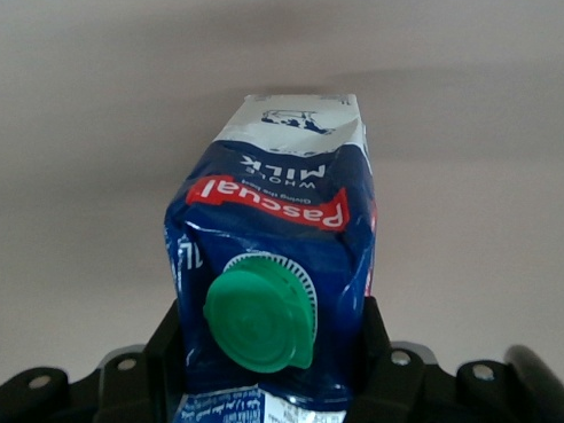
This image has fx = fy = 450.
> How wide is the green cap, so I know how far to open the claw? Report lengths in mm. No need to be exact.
approx. 31 mm
